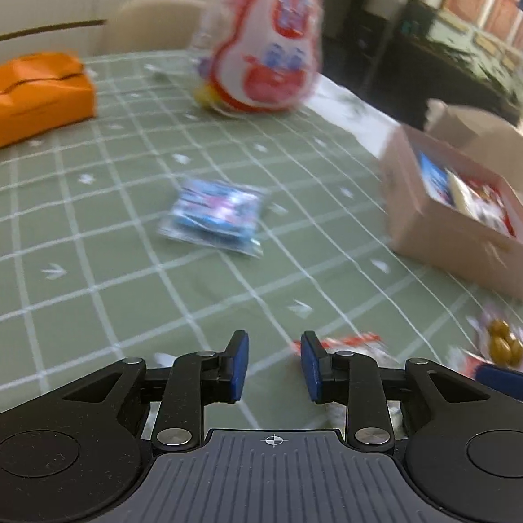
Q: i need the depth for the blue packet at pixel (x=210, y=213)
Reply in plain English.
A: The blue packet at pixel (x=210, y=213) sits about 25.8 cm away.
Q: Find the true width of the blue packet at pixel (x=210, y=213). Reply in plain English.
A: Probably around 6.9 cm.
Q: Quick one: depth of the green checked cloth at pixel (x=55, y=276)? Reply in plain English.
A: Roughly 19.5 cm.
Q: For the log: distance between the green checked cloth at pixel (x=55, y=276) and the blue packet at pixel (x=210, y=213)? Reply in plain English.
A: roughly 12.7 cm
